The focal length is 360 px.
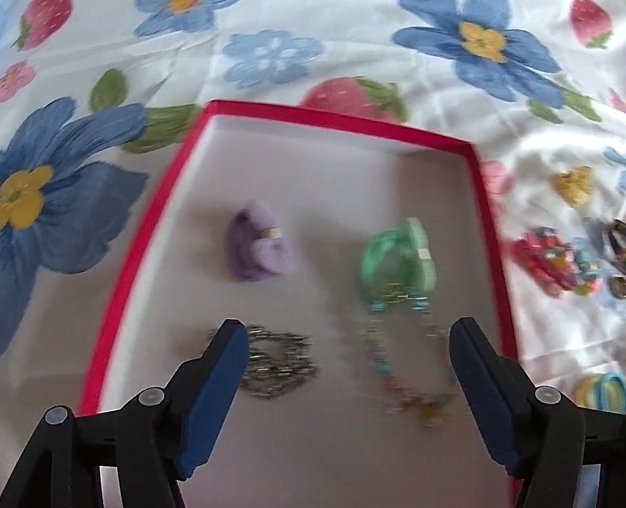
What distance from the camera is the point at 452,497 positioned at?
0.487 ft

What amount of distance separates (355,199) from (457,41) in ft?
1.182

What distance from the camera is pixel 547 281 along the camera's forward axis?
0.758 feet

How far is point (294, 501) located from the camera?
0.146 m

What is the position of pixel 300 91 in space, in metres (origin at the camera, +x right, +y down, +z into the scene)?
(-0.016, -0.164, 0.341)

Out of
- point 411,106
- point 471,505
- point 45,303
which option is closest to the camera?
point 471,505

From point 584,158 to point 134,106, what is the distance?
48.7cm

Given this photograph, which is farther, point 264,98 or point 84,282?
point 264,98

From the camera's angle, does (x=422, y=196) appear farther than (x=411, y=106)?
No

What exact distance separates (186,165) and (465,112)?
27.8cm

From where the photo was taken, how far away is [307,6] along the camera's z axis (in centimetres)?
39.5

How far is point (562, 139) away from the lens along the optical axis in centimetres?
32.9

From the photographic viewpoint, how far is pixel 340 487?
15.2 centimetres

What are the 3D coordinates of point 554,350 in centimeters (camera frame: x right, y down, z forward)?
(15.7, 6.7, 19.4)

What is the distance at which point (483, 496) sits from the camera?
0.480 feet

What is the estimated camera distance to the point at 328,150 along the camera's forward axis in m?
0.269

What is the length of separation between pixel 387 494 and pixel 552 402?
0.412 feet

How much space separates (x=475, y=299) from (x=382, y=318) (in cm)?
6.3

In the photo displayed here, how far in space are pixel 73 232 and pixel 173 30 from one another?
0.296m

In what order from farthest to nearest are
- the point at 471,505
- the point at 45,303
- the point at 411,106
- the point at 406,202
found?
the point at 411,106 > the point at 406,202 > the point at 45,303 > the point at 471,505

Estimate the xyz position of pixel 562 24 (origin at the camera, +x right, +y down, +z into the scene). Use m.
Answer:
(0.433, -0.404, 0.429)

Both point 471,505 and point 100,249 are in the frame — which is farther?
point 100,249

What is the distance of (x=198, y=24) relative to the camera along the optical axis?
36.7cm
